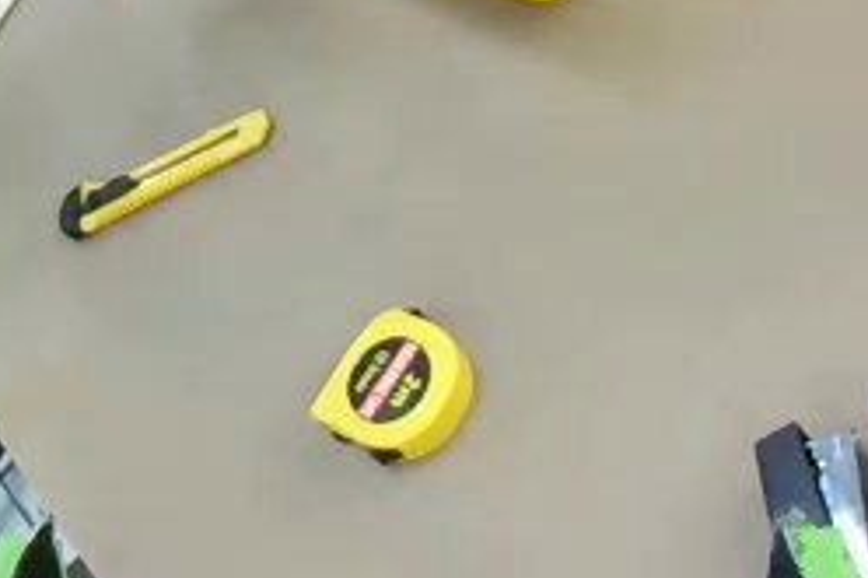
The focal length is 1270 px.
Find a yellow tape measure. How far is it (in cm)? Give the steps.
Pixel: (397, 394)
Opposite edges: (365, 446), (443, 329)
Apparent size = √((443 - 365)² + (446 - 329)²) = 141 px
Actual size ≈ 5.7 cm
Depth = focal length × actual size / apparent size = 1270 × 5.7 / 141 = 51.3 cm
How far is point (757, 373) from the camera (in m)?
0.465
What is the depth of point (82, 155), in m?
0.757
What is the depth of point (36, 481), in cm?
62.4
